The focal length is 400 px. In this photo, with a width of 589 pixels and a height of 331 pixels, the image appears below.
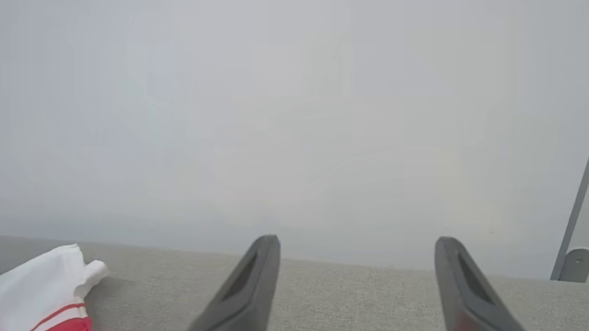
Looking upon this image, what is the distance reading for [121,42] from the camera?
1.771 feet

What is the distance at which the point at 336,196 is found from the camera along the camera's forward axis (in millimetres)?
567

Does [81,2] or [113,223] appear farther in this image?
[113,223]

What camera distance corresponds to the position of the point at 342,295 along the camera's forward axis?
0.373m

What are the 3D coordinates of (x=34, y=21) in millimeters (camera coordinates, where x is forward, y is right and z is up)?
(547, -328, 183)

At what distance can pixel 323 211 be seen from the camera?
1.907 feet

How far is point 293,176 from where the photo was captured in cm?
57.0

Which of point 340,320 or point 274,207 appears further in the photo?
point 274,207

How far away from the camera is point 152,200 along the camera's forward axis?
645mm

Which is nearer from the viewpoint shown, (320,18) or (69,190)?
(320,18)

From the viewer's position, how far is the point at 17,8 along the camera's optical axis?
54.0cm

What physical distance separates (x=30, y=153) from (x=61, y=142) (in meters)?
0.062

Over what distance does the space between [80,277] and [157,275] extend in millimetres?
68

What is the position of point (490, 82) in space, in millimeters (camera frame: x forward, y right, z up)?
(449, 233, 100)

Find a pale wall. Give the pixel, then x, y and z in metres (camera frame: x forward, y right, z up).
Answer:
[240, 50], at (0.510, -0.065, 0.142)

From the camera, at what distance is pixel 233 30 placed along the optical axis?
0.494 meters

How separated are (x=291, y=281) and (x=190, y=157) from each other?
0.278m

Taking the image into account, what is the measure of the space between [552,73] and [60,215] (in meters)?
0.753
